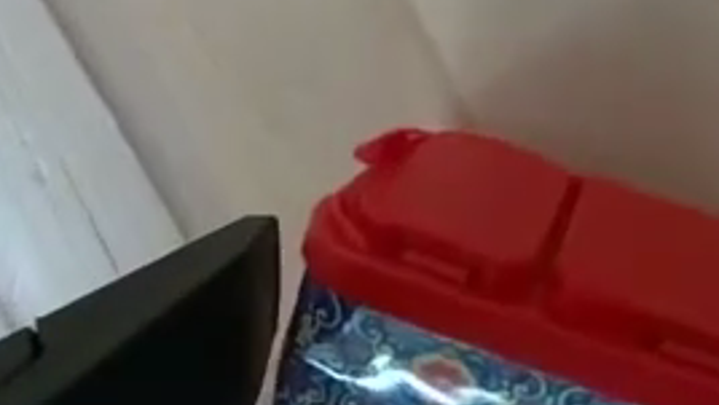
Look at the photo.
**Question:** Distance from the red lid at (x=586, y=253) to the paprika tin at (x=559, y=333)? Tell me briefly.
**Answer:** Straight line: 1.2 cm.

**Question:** Distance from pixel (x=97, y=256) to pixel (x=602, y=234)? Tell me briefly.
**Answer:** Straight line: 9.4 cm.

**Question:** Distance from pixel (x=427, y=398) to pixel (x=124, y=215)? Tell me briefly.
**Answer:** Straight line: 8.1 cm.

**Question:** Distance from pixel (x=36, y=226) to pixel (x=151, y=323)? Tell me briefly.
**Answer:** Straight line: 9.0 cm.

**Question:** Tell me the distance between the camera and the red lid at (x=586, y=253). Tell me briefly.
**Answer:** Estimated at 9.4 cm.

**Question:** Camera-to-pixel (x=602, y=234) range? Tell me briefly.
**Answer:** Its depth is about 9.8 cm.

